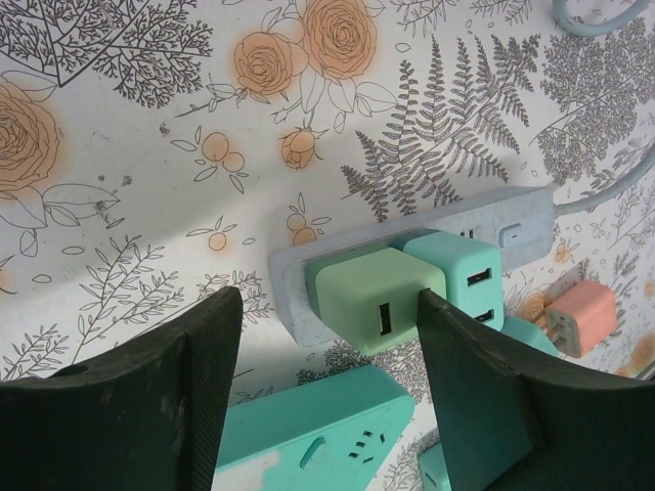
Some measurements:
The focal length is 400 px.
If you walked around to the far side and faced the camera, would the teal plug at x=461, y=278 be on your right or left relative to the light green plug at x=353, y=303? left
Pulling a string tight with the light green plug at x=353, y=303 as the anchor and the teal plug at x=461, y=278 as the far end, which way does it stretch in the image, left or right? right
